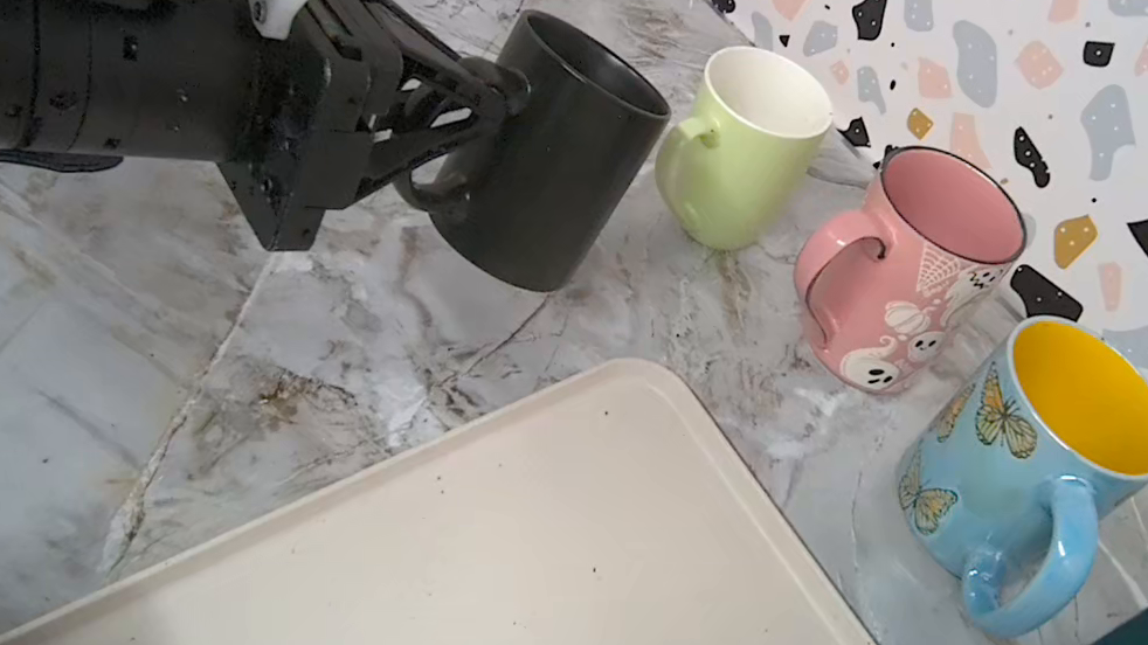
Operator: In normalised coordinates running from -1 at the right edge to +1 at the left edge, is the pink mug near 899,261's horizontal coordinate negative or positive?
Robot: negative
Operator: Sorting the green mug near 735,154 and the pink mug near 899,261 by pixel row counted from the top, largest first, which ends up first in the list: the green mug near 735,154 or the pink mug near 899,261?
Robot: the pink mug
